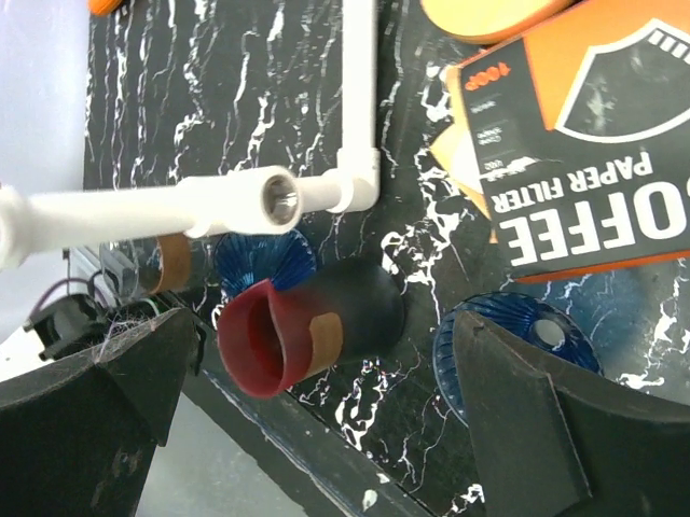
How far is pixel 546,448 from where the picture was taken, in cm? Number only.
8.2

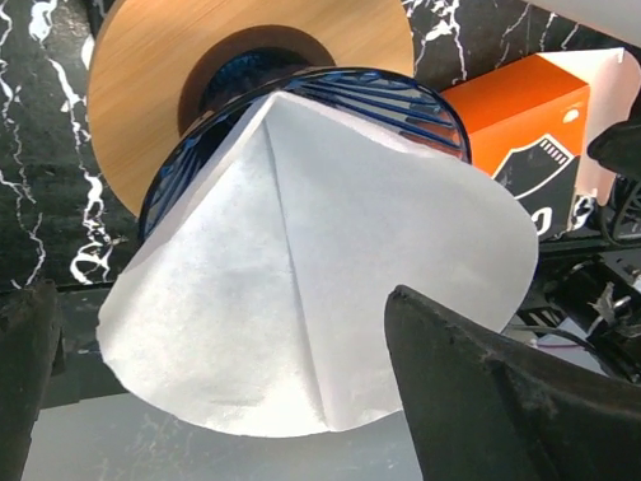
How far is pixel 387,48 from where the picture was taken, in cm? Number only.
19.9

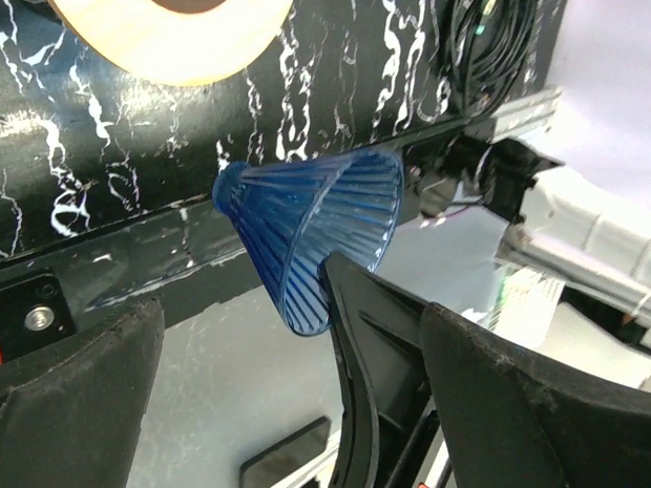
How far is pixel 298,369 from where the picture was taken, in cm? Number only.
62.2

